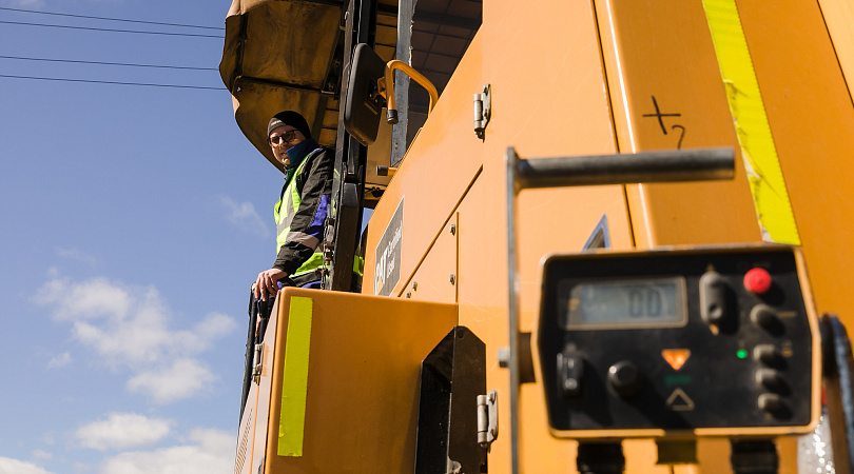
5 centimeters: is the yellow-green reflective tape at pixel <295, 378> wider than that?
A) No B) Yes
B
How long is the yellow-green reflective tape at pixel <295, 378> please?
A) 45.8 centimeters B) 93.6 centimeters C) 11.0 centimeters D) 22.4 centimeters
A
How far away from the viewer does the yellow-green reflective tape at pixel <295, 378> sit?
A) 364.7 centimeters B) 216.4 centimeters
A
